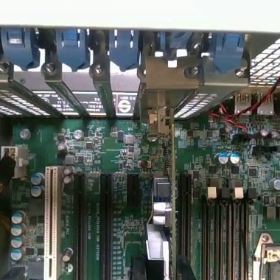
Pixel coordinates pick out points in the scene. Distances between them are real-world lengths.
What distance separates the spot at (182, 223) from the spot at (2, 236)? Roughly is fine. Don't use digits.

fourteen centimetres

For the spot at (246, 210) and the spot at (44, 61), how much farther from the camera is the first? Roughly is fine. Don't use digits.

eleven centimetres

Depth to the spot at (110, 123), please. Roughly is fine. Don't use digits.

twenty-three centimetres

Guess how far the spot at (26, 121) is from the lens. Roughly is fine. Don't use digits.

twenty-three centimetres

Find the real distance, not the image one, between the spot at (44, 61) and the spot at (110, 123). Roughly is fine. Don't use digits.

eleven centimetres

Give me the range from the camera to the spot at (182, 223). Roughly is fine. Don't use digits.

twenty-three centimetres

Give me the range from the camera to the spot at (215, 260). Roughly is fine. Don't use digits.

twenty-three centimetres

